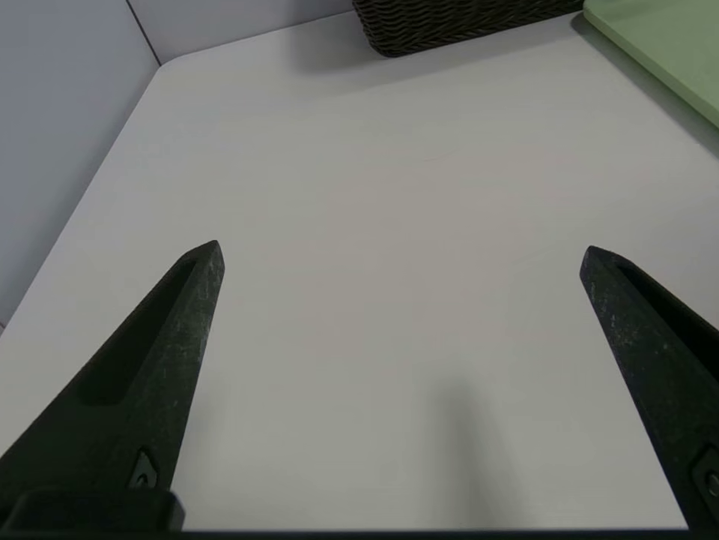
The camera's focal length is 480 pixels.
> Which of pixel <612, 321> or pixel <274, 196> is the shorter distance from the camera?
pixel <612, 321>
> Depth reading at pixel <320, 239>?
about 11.0 inches
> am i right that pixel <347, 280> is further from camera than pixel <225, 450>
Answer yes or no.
yes
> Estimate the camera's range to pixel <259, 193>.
about 12.9 inches
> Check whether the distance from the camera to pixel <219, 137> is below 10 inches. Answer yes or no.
no
